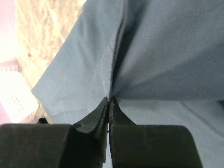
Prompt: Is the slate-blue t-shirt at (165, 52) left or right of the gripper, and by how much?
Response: right: 5.0 cm

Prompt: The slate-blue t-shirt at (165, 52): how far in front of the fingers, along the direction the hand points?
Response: around 1.8 cm

